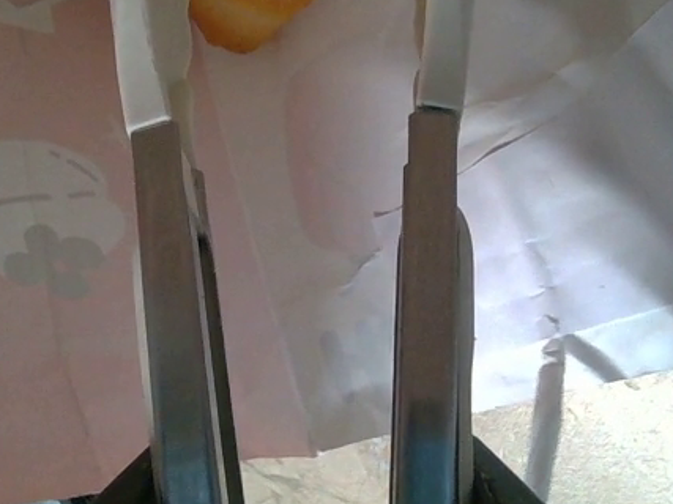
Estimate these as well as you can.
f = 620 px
Pick the nearer of the spot at pixel column 576, row 435 and the spot at pixel column 325, row 163.
A: the spot at pixel column 325, row 163 B: the spot at pixel column 576, row 435
=> B
Not the pixel distance, the real one: how far is the spot at pixel column 276, row 422 from the spot at pixel column 325, row 163?
A: 4 inches B: 2 inches
=> A
Give the depth of the spot at pixel column 594, row 290 relative to the camera.
A: 2 inches B: 6 inches C: 3 inches
=> B
How far is it from the spot at pixel column 569, row 248 over to the spot at pixel column 557, row 462?
A: 2 inches B: 1 inch
=> A
Camera-to-spot at pixel column 557, row 462 range?
A: 6 inches B: 4 inches
=> A
